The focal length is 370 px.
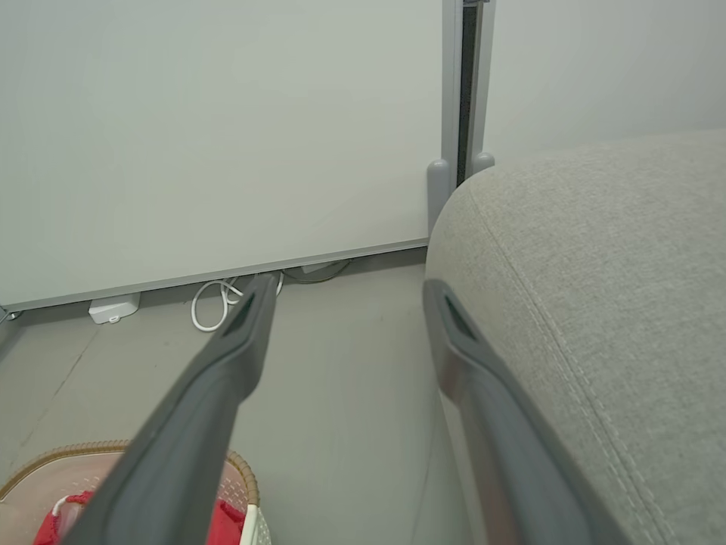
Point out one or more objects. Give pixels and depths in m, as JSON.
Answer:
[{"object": "pale panel", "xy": [175, 136], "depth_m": 0.577}]

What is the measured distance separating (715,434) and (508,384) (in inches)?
5.75

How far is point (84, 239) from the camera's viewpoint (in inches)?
26.37

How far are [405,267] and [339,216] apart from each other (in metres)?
0.20

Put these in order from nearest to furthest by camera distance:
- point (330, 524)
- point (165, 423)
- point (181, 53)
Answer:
point (165, 423), point (330, 524), point (181, 53)

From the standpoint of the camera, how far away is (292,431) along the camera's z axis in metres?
0.55

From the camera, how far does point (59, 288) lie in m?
0.73

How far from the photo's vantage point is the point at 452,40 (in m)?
0.54

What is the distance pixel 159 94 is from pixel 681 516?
2.259ft

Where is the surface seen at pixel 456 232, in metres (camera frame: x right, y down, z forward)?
(0.088, -0.039, 0.353)

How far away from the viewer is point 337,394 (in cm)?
58.7

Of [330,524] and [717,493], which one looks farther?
[330,524]

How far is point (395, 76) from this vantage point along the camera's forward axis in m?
0.56

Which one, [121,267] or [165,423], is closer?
[165,423]

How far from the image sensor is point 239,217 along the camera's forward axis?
2.226 ft

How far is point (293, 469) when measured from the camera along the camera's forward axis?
1.650ft

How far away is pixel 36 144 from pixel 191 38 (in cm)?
31.2

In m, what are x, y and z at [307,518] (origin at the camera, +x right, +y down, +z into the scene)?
(-0.070, 0.307, 0.453)
